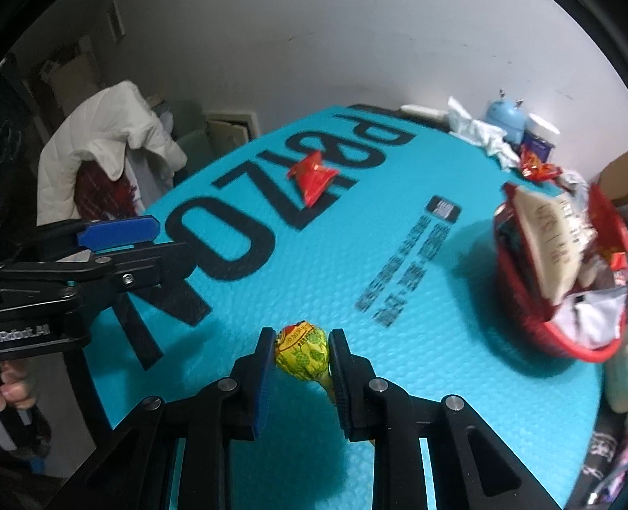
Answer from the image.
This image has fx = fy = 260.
need distance the red snack packet seen at (312, 178) to the teal mat seen at (452, 359)
Answer in cm. -> about 22.8 centimetres
Looking at this photo, is the red snack packet seen at (312, 178) farther from the camera than the teal mat seen at (452, 359)? Return a boolean. -> true
The yellow-green wrapped lollipop seen at (303, 351) is it farther from camera than the white jacket seen at (110, 128)? Return a boolean. -> false
How far is pixel (147, 356) away from the white jacket seen at (110, 128) (cm)? -> about 66.7 centimetres
depth check: pixel (261, 80) beyond pixel (147, 356)? Return a boolean. -> true
Is pixel (266, 63) further back in the scene than pixel (250, 450)? Return a boolean. -> true
